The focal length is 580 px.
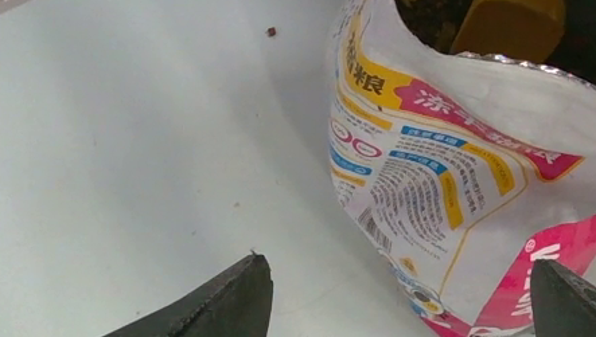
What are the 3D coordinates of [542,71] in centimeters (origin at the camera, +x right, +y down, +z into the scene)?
(9.1, -3.6, 20.5)

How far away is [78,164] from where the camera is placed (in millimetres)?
571

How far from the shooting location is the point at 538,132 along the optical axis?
22.9 cm

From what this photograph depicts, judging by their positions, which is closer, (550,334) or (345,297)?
(550,334)

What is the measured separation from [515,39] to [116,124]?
38.1 cm

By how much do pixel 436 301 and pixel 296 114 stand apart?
0.235 metres

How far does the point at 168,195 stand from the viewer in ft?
1.783

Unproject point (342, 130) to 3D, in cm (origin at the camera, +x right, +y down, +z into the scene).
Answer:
(2.6, -2.1, 32.7)

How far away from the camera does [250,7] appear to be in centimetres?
58.8

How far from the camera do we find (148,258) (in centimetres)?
52.9

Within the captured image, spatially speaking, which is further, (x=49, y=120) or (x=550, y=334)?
(x=49, y=120)

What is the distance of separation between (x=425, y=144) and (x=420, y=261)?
0.082 meters

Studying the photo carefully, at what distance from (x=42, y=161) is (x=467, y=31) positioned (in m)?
0.409

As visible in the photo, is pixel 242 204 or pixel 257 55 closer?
pixel 242 204

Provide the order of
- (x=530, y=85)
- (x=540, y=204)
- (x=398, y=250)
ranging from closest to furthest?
1. (x=530, y=85)
2. (x=540, y=204)
3. (x=398, y=250)

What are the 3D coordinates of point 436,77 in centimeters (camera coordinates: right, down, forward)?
(5.5, -3.6, 22.4)

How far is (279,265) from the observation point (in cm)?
50.2

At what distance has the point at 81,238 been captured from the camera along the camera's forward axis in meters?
0.547

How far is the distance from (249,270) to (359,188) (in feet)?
0.820

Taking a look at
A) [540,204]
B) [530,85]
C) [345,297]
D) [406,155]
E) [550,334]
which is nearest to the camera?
[550,334]

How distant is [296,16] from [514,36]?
10.86 inches

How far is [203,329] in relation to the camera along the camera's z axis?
0.346 ft

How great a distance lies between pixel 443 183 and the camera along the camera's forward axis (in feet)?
1.040
